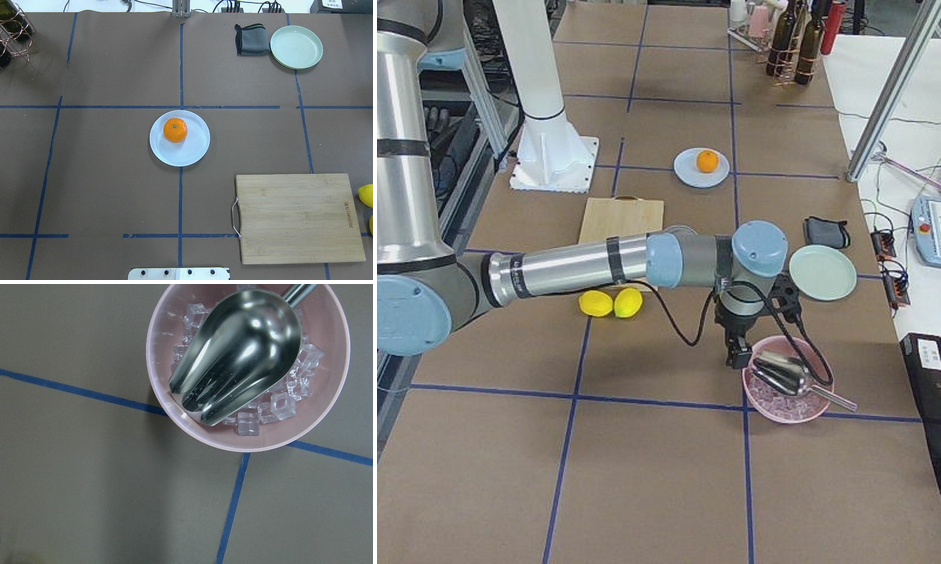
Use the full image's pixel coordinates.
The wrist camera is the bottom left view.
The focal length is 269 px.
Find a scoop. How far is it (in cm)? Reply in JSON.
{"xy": [239, 348], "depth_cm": 27.6}
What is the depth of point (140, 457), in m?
0.369
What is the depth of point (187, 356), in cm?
28.3
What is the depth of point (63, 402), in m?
0.369
